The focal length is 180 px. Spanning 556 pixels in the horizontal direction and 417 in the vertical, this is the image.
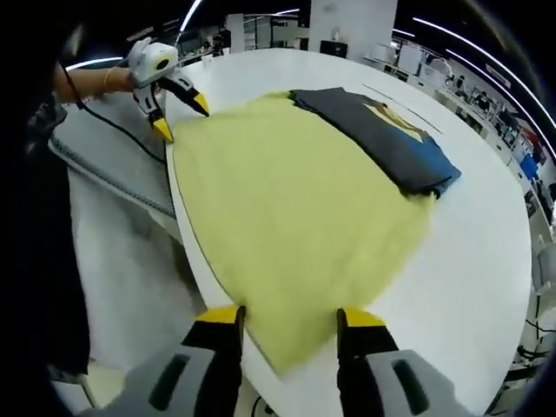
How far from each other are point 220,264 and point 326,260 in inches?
3.27

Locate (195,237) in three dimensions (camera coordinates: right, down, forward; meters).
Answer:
(-0.080, 0.013, 0.147)

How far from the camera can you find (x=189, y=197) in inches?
6.67

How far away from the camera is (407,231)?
15.4 centimetres

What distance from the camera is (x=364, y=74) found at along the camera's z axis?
561 millimetres

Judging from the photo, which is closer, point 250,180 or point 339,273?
point 339,273

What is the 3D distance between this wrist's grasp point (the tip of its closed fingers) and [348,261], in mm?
47

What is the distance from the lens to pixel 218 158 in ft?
0.658

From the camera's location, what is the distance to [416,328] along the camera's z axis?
10.6 cm

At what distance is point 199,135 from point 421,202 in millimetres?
315

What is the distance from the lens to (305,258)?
0.458ft

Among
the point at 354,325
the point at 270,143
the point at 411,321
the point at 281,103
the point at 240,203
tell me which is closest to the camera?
the point at 354,325

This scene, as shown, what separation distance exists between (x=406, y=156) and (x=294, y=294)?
0.779 ft

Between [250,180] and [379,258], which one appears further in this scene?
[250,180]

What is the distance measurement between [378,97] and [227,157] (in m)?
0.447

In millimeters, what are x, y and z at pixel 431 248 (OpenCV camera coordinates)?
(148, 26, 145)

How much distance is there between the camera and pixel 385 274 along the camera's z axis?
0.132 meters

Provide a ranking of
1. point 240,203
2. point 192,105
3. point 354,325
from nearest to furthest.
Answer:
point 354,325 < point 240,203 < point 192,105

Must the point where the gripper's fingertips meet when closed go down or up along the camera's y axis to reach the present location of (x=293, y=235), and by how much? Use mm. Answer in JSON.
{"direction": "up", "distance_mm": 45}

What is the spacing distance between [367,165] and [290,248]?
0.469ft

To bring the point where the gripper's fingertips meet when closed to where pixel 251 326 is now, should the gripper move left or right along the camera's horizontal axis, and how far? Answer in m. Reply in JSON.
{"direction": "left", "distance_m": 0.036}

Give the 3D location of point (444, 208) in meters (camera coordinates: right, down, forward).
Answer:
(0.203, -0.018, 0.173)

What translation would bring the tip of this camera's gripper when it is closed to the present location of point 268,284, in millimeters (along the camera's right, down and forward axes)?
(-25, -10, 1)

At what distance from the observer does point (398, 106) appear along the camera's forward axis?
35.5 cm

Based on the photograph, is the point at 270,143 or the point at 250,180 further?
the point at 270,143

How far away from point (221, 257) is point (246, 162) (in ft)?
0.367

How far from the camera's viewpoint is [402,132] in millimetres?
258
